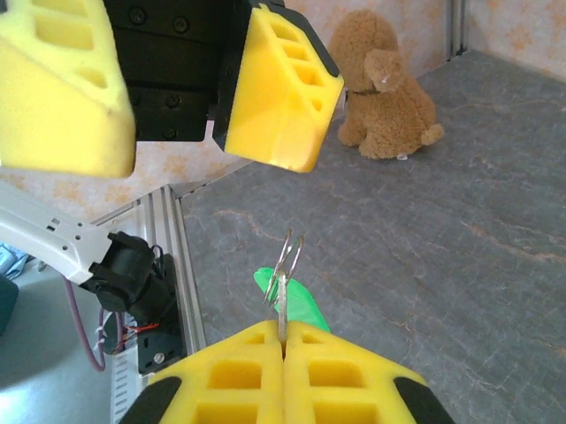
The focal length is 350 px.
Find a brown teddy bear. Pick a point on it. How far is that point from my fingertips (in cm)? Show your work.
Where the fingertips would meet: at (287, 339), depth: about 9.3 cm
Brown teddy bear: at (390, 112), depth: about 54.1 cm
Ahead = object depth - fingertip depth = 54.1 - 9.3 = 44.8 cm
Right of the fingertips: about 16.3 cm
Down from the fingertips: about -18.7 cm
Distance = sqrt(ahead^2 + right^2 + down^2) = sqrt(44.8^2 + 16.3^2 + (-18.7)^2) = 51.2 cm
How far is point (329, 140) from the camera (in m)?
0.689
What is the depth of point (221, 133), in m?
0.155
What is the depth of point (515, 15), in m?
0.634
